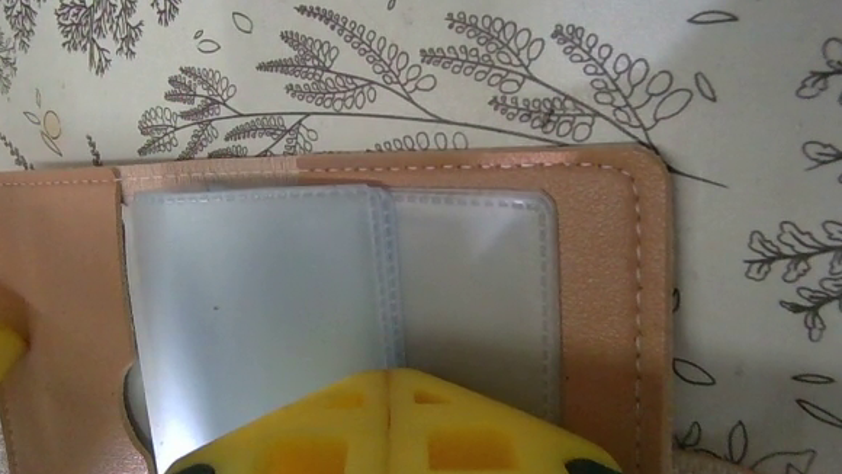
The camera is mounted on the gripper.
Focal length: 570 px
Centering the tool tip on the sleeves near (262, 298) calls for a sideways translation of 2.2 centimetres left.
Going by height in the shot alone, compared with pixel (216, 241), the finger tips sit lower.
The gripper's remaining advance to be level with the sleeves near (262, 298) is 1.2 centimetres.
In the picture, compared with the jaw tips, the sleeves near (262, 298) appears higher.
